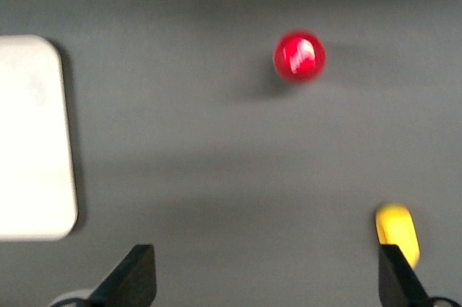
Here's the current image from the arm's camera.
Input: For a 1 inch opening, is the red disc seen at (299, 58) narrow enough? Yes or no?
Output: No.
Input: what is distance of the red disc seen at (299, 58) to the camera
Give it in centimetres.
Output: I'd estimate 30.8 centimetres.
